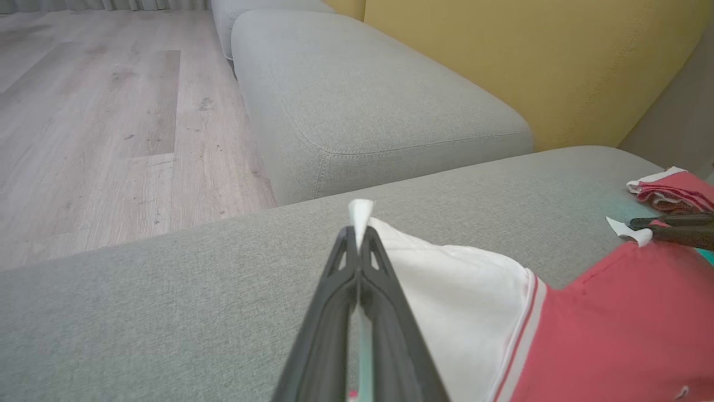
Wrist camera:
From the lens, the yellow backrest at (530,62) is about 63.4 centimeters away.
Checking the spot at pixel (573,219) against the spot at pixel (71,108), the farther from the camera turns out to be the spot at pixel (71,108).
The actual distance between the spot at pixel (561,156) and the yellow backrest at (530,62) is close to 32.2 centimeters.
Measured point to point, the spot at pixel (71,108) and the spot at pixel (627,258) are 168.4 centimeters apart.
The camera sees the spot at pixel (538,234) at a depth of 27.1 centimeters.
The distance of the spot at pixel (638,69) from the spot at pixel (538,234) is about 54.9 centimeters.
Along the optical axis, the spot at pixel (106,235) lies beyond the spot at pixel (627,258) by 39.3 centimeters.
